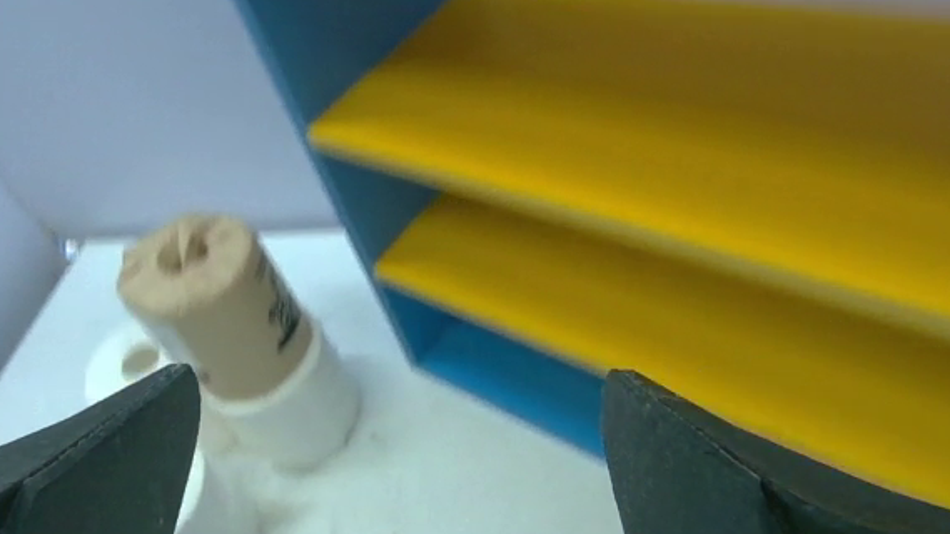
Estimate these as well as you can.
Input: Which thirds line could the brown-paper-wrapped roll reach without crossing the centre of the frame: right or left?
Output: left
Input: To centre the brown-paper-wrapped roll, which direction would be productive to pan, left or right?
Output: left
